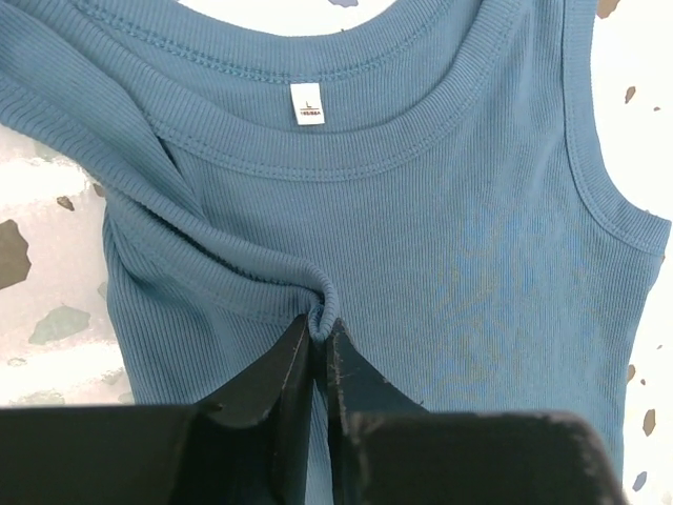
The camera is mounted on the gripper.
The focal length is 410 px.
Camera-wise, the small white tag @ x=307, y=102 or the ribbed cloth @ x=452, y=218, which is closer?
Should be the small white tag.
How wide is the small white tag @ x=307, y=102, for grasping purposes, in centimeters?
Probably around 1.1 centimeters.
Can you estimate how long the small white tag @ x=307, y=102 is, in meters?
My estimate is 0.016 meters.
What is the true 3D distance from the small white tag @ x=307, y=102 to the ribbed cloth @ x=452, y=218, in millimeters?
Somewhere around 84 millimeters.
